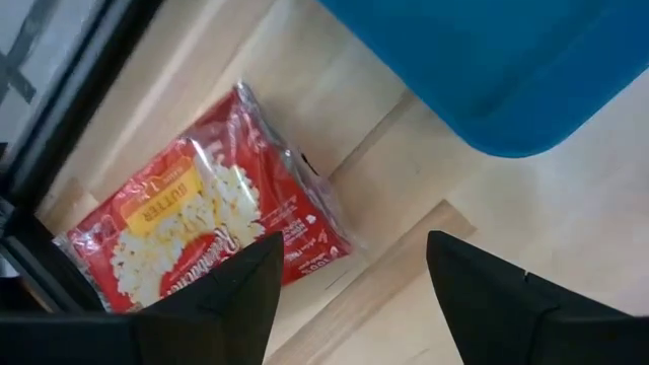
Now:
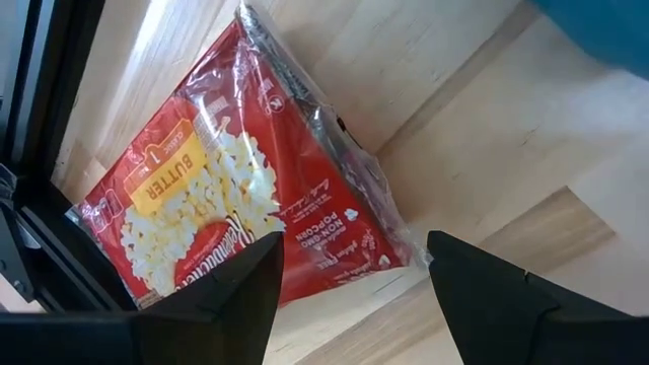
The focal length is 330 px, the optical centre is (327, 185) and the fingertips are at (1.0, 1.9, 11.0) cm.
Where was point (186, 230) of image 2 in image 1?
[175, 246]
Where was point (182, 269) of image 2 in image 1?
[167, 280]
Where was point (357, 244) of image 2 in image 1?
[315, 240]
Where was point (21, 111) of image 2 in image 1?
[31, 153]
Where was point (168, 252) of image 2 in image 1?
[157, 267]
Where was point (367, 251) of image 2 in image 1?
[322, 245]
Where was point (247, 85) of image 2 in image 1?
[239, 133]
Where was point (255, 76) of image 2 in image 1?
[245, 127]
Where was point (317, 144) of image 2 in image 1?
[288, 172]
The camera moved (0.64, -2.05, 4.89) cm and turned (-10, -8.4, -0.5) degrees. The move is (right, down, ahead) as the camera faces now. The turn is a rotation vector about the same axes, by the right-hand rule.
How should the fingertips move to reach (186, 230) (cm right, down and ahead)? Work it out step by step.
Same point in image 1: (175, 246)
Lens distortion: small
Corrected for the turn = (175, 246) rotated by (10, 8.4, 0.5) degrees = (232, 185)
Parallax in x = 232 - 186 = 46 px
Pixels from centre = 232 - 327 = -95 px
Depth = (focal length · move right - pixels from centre · move ahead) / parallax = (330 · 0.64 - (-95) · 4.89) / 46 = (211.2 - (-464.55)) / 46 = 675.75 / 46 = 14.7 cm
Right of the camera = (x - centre x) · depth / focal length = (186 - 327) · 14.7 / 330 = -6.3 cm
Down from the camera = (y - centre y) · depth / focal length = (230 - 185) · 14.7 / 330 = 2.0 cm
From the fingertips = (right, down, depth) - fingertips = (-6.3, 2.0, 14.7) - (1.0, 1.9, 11.0) = (-7.3, 0.1, 3.7) cm
Is that point where the fingertips would close? no
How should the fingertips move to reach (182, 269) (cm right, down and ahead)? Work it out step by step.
Same point in image 1: (167, 280)
Lens distortion: small
Corrected for the turn = (167, 280) rotated by (10, 8.4, 0.5) degrees = (227, 215)
Parallax in y = 215 - 269 = -54 px
Pixels from centre = 215 - 185 = 30 px
Depth = (focal length · move down - pixels from centre · move ahead) / parallax = (330 · (-2.05) - 30 · 4.89) / (-54) = (-676.5 - 146.7) / (-54) = -823.2 / (-54) = 15.2 cm
Right of the camera = (x - centre x) · depth / focal length = (182 - 327) · 15.2 / 330 = -6.7 cm
Down from the camera = (y - centre y) · depth / focal length = (269 - 185) · 15.2 / 330 = 3.9 cm
From the fingertips = (right, down, depth) - fingertips = (-6.7, 3.9, 15.2) - (1.0, 1.9, 11.0) = (-7.7, 2.0, 4.2) cm
Is that point where the fingertips would close? no
